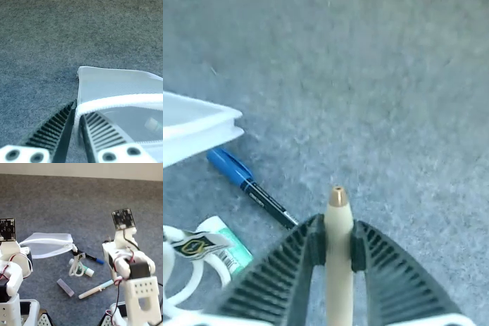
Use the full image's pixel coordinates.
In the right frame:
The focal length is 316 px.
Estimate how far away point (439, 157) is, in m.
0.273
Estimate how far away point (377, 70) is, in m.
0.298
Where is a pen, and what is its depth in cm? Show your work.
Pixel: (338, 233)
Edges: (326, 260), (351, 260)
Span in pixels = 351 - 326 = 25 px
Actual span: about 1.0 cm
Distance from the camera = focal length * actual span / span in pixels = 316 * 1.0 / 25 = 12.6 cm
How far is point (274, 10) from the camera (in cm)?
31.1
